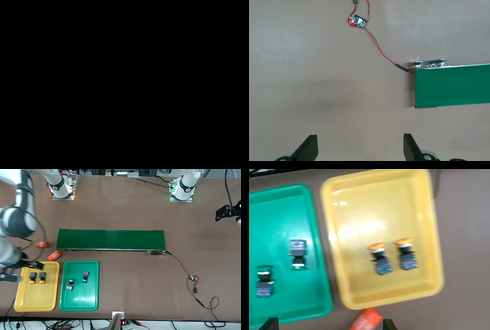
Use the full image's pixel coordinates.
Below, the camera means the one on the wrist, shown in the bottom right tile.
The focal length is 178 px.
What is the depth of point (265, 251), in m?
0.466
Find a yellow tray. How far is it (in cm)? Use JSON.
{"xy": [425, 202], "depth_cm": 44.2}
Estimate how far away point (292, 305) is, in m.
0.478
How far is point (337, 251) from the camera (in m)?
0.447
